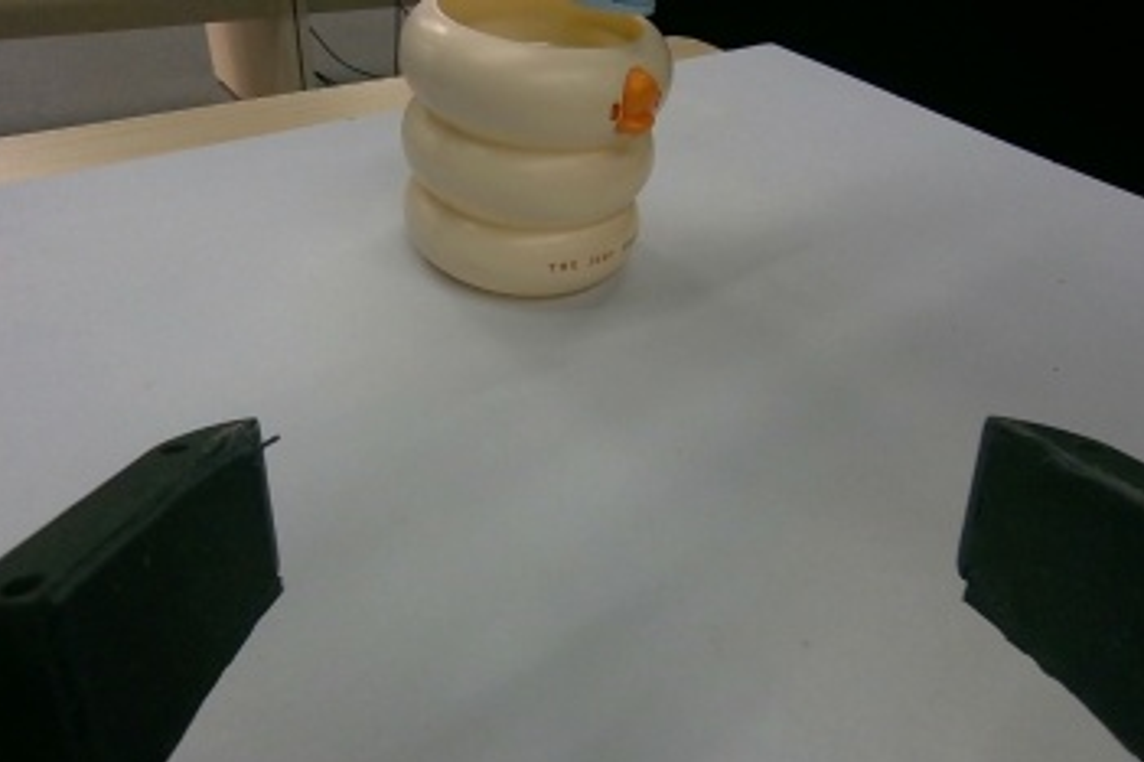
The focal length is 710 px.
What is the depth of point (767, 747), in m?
0.178
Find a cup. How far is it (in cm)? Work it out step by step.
Location: (529, 148)
Endpoints: (405, 148), (653, 148)
Span in pixels = 653 - 405 = 248 px
Real span ≈ 9.6 cm
Depth = focal length × real span / span in pixels = 710 × 9.6 / 248 = 27.5 cm
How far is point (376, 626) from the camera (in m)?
0.189
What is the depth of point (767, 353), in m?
0.296
